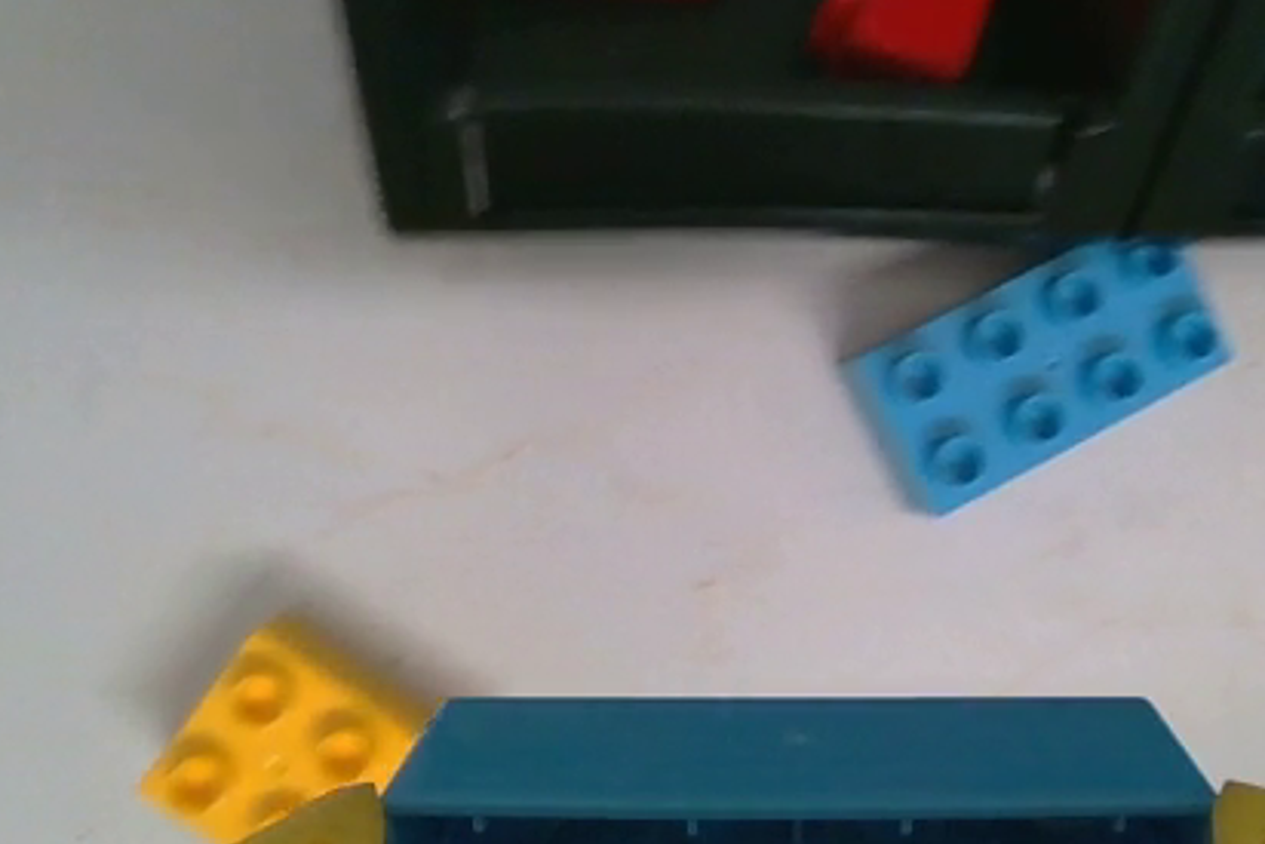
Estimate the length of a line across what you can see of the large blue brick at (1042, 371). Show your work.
Actual size: about 3.0 cm
Opposite edges: (1000, 286), (1077, 440)
Apparent size = sqrt((1077 - 1000)^2 + (440 - 286)^2) = 172 px
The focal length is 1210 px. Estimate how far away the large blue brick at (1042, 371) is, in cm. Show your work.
Distance = focal length * actual size / apparent size = 1210 * 3.0 / 172 = 21.1 cm
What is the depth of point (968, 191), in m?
0.19
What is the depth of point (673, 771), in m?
0.09
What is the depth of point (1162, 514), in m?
0.24
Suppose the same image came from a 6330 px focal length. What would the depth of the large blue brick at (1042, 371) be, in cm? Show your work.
Distance = focal length * actual size / apparent size = 6330 * 3.0 / 172 = 110.4 cm
